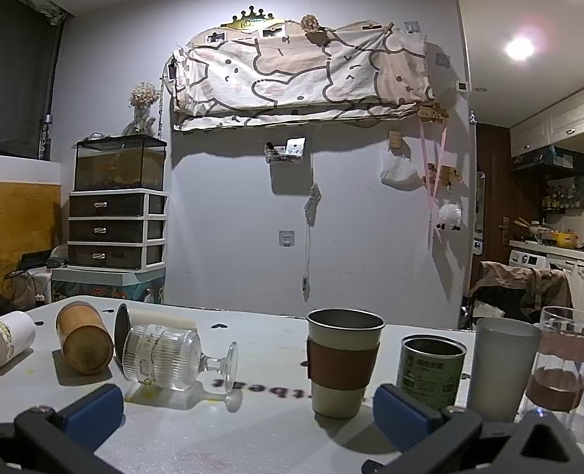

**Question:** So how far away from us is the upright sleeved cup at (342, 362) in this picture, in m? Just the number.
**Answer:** 0.36

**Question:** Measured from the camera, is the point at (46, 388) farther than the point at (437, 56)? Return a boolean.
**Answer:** false

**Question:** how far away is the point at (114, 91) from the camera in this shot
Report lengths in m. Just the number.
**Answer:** 1.46

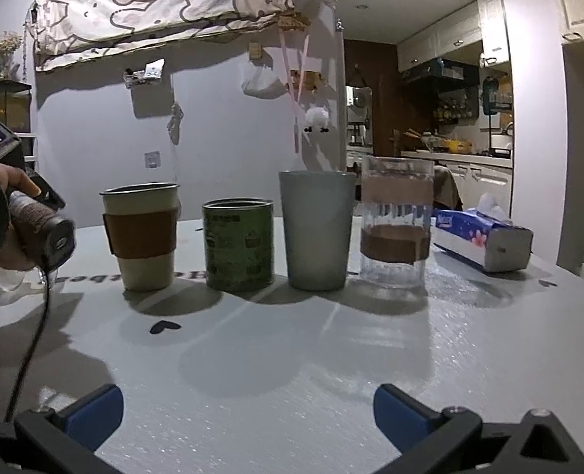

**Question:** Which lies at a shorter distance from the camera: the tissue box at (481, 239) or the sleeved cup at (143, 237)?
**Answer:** sleeved cup

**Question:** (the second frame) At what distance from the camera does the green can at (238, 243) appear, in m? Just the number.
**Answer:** 0.36

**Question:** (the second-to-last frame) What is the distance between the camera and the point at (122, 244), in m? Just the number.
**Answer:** 1.23

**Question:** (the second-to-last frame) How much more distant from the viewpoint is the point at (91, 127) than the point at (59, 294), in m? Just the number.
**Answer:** 0.29

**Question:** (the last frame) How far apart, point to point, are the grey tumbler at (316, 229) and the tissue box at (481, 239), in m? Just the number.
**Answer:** 0.21

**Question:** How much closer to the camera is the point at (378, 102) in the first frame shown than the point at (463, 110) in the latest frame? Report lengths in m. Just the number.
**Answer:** 1.67

